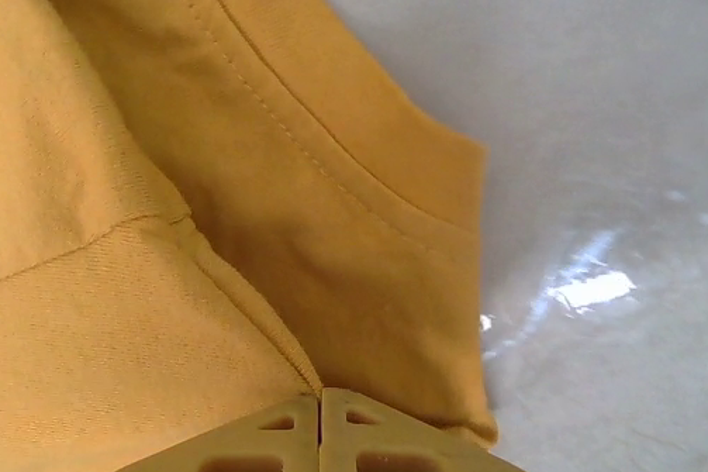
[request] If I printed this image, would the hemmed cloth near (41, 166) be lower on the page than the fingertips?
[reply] No.
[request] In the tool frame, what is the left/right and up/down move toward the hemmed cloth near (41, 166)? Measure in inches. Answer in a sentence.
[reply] It's 2.3 inches left and 1.2 inches up in the gripper's frame.
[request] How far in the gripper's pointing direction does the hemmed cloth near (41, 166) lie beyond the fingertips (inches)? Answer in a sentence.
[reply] Along the gripper's pointing direction, the hemmed cloth near (41, 166) lies ahead of the fingertips by 1.4 inches.
